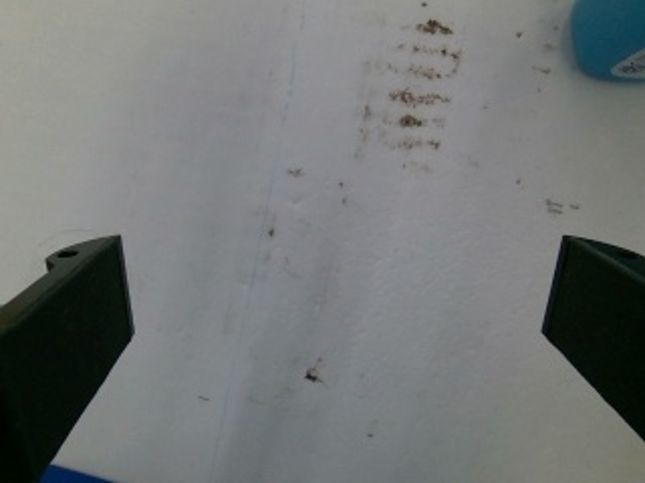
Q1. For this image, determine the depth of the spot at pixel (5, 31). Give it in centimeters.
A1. It's about 21.3 cm away.

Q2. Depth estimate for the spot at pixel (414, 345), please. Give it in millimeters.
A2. Around 222 mm.

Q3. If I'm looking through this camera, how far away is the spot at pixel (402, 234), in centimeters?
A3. That's 21.8 cm.

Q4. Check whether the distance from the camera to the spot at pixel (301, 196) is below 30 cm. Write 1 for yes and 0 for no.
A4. 1

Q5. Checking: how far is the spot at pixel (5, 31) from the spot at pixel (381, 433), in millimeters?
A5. They're about 282 mm apart.

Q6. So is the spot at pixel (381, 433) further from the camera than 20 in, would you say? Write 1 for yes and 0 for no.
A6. 0

